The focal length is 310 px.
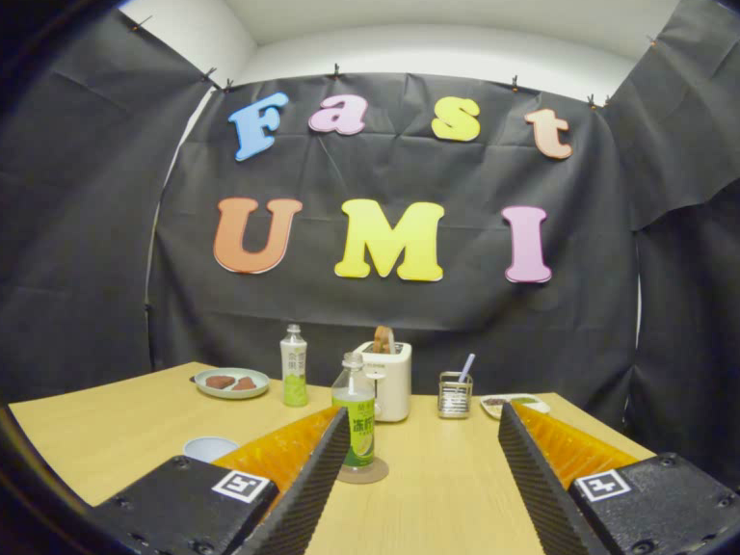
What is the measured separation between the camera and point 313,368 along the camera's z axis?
2.944 feet

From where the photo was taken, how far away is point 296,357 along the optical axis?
67.2 centimetres

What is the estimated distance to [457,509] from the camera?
269 millimetres

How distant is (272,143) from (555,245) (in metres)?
1.08

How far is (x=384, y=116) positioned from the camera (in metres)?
0.99

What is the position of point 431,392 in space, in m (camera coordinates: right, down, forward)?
(0.172, 0.395, 0.857)

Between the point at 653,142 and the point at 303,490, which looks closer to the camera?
the point at 303,490

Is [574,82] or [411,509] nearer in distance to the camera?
[411,509]

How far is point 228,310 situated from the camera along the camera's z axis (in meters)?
0.95

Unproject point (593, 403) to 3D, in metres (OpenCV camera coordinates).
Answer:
(0.710, 0.483, 0.741)

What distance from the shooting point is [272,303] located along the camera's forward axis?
3.082ft

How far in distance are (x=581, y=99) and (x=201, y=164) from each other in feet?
5.35

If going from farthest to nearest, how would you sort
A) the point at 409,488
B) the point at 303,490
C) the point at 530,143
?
the point at 530,143, the point at 409,488, the point at 303,490

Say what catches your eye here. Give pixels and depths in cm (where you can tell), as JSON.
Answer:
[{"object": "green label", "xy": [294, 366], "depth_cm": 67.1}, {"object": "metal holder", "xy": [455, 396], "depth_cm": 63.8}, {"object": "small dish", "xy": [492, 405], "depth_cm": 63.7}, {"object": "white toaster", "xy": [390, 381], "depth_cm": 59.6}, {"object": "wooden table", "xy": [429, 519]}, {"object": "round grey coaster", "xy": [370, 473], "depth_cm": 37.4}]

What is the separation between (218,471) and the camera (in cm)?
7.1

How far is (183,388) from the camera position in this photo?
2.095ft

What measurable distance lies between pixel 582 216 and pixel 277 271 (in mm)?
1019

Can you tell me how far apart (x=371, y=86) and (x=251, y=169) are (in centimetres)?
59.9
